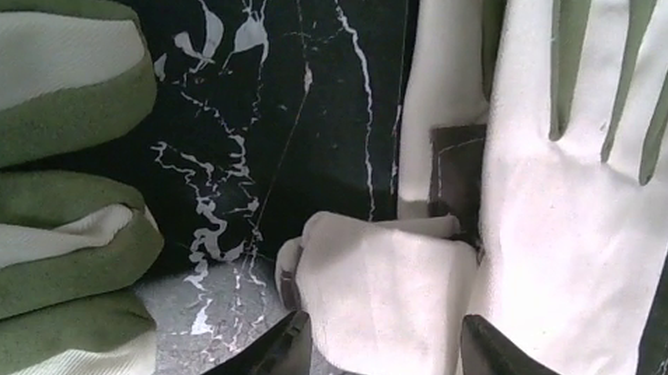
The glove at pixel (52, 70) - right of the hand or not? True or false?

False.

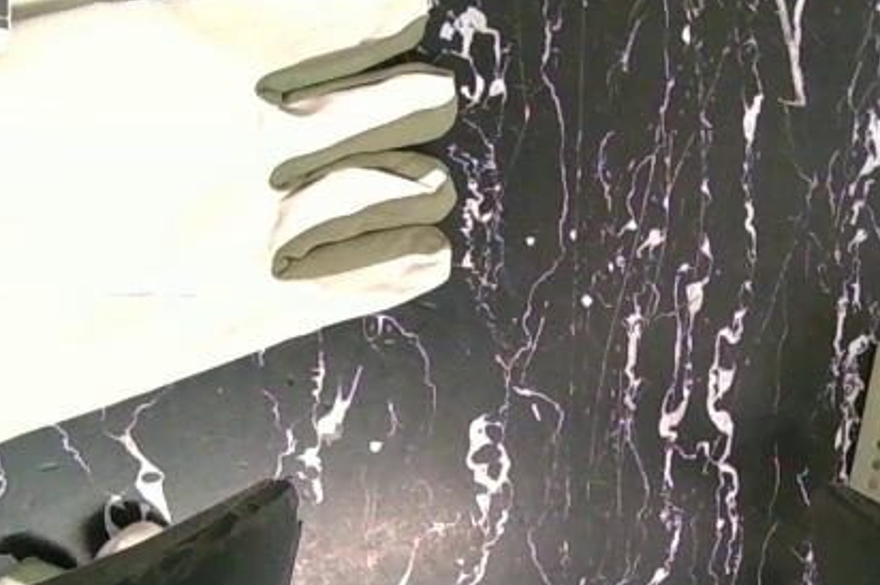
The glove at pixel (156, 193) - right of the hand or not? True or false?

False.

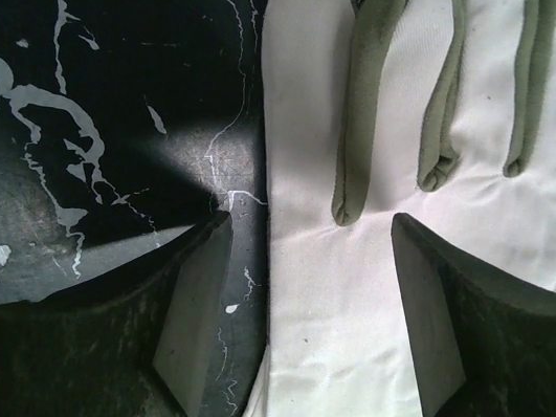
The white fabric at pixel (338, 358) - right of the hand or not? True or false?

True.

